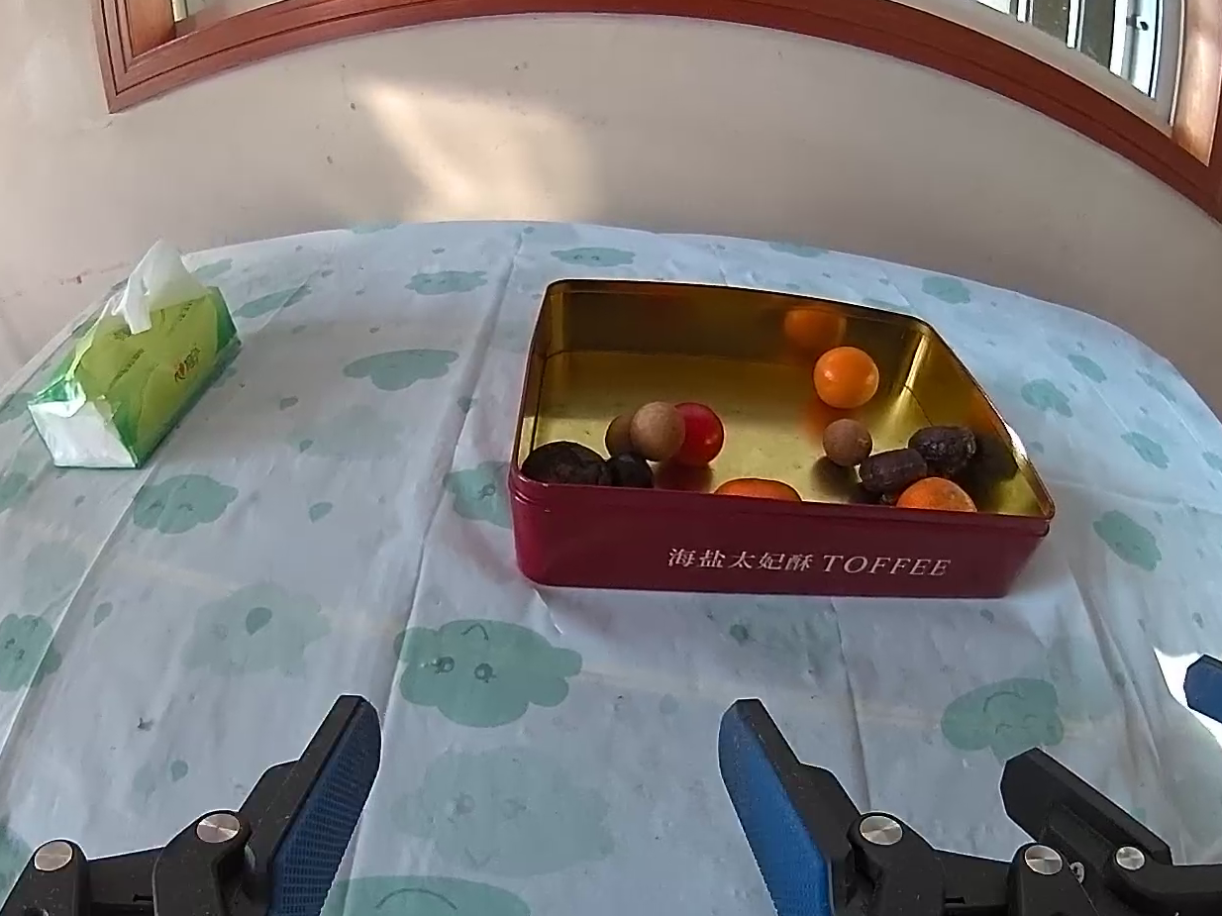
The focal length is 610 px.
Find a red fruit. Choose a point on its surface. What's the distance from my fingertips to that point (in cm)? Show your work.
Where the fingertips would meet: at (546, 703), depth: about 13.1 cm
Red fruit: at (705, 435), depth: about 26.9 cm
Forward = object depth - fingertip depth = 26.9 - 13.1 = 13.8 cm
Right of the fingertips: about 7.3 cm
Down from the fingertips: about -8.5 cm
Total distance = sqrt(forward^2 + right^2 + down^2) = sqrt(13.8^2 + 7.3^2 + (-8.5)^2) = 17.8 cm
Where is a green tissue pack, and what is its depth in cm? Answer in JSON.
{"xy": [160, 341], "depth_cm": 30.5}
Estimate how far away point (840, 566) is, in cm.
21.8
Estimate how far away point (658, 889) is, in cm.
16.1
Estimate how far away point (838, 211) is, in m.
0.550
